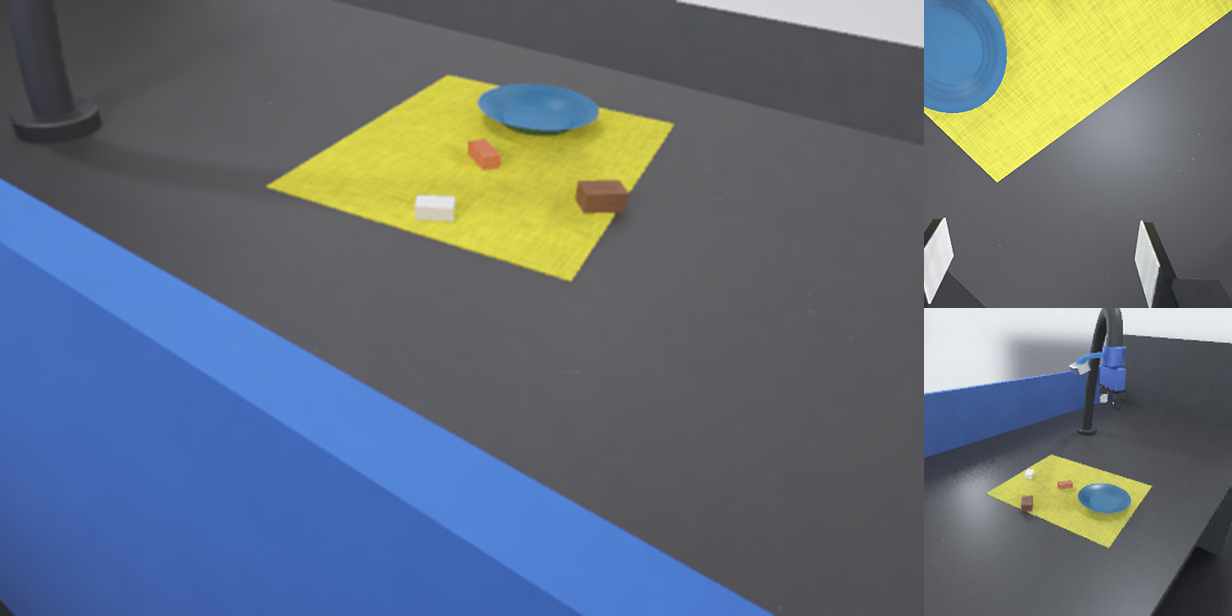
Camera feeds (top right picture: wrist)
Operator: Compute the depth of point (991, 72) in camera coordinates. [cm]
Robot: ~31.5cm
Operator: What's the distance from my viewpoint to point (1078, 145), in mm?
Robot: ~377mm
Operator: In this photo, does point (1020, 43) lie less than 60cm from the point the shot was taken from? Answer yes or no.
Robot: yes
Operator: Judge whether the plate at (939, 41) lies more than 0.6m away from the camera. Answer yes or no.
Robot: no
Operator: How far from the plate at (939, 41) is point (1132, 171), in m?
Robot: ~0.303m
